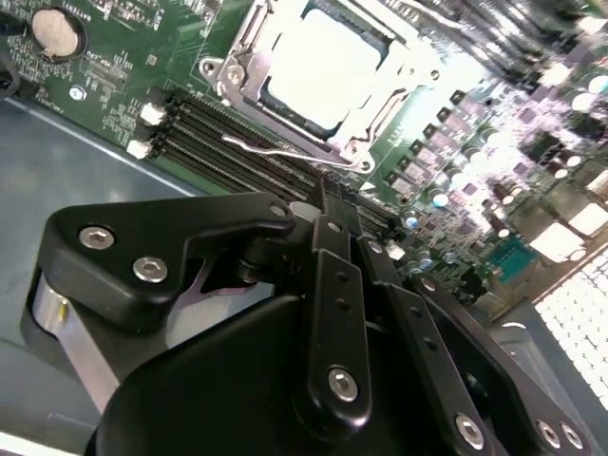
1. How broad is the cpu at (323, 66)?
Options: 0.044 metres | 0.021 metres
0.044 metres
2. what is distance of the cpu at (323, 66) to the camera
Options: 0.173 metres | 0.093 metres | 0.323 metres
0.173 metres
